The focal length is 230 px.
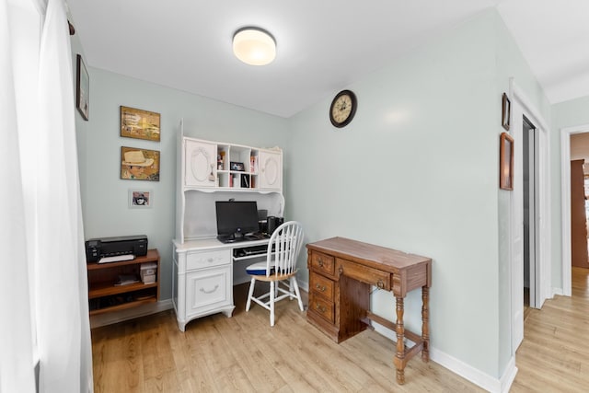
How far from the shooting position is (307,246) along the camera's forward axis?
2.33m

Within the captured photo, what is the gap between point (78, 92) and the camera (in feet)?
5.88

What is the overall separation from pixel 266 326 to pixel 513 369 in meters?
1.97

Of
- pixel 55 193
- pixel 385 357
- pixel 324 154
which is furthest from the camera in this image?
pixel 324 154

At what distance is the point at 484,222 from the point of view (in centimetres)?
155

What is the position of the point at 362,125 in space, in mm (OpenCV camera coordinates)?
(719, -754, 2410)

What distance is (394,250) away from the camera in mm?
2041

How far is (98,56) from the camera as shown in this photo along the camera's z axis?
2.09 m

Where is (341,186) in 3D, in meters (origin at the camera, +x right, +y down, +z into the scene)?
(0.55, -0.12, 2.64)

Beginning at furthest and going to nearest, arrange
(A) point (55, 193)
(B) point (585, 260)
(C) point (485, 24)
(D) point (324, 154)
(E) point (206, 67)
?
(B) point (585, 260)
(D) point (324, 154)
(E) point (206, 67)
(C) point (485, 24)
(A) point (55, 193)

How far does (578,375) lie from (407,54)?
2755 millimetres

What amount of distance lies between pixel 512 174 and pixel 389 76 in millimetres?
1292

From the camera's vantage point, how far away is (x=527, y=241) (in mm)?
2971

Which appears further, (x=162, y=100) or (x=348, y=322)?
(x=162, y=100)

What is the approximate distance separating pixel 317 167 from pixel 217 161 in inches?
49.7

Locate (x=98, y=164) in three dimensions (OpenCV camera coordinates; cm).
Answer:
(-197, -32, 227)

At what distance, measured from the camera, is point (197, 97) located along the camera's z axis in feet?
9.33

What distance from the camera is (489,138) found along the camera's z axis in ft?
5.02

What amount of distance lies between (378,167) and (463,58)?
39.8 inches

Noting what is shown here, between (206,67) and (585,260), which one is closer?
(206,67)

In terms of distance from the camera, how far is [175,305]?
2426 millimetres

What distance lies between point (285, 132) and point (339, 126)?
1185 millimetres

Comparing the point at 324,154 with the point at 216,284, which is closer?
the point at 216,284
